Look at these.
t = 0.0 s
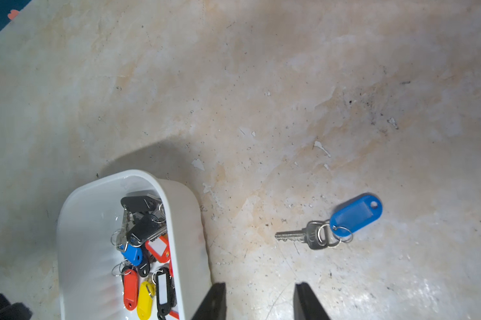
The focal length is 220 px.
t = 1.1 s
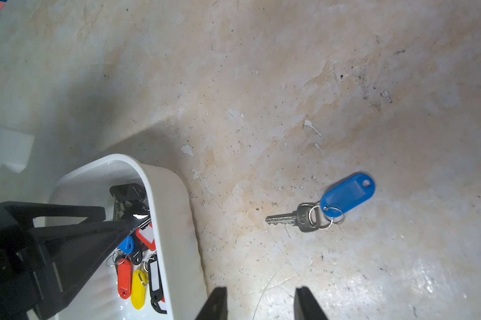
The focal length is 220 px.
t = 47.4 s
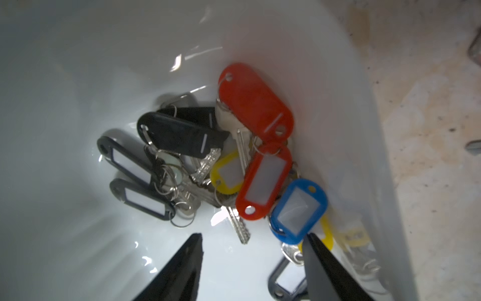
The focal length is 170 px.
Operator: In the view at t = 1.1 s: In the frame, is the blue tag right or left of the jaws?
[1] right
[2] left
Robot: 1
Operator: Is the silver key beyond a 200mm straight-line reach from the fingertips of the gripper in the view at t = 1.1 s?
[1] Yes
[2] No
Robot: 2
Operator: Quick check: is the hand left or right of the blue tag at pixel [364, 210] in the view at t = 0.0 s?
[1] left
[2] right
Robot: 1
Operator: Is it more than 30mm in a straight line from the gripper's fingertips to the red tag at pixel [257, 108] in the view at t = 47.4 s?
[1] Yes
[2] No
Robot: 1
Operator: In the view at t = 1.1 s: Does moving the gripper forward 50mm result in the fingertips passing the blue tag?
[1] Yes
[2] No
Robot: 2
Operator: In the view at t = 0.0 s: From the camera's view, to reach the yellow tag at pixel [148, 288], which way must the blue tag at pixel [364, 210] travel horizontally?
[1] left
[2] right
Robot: 1
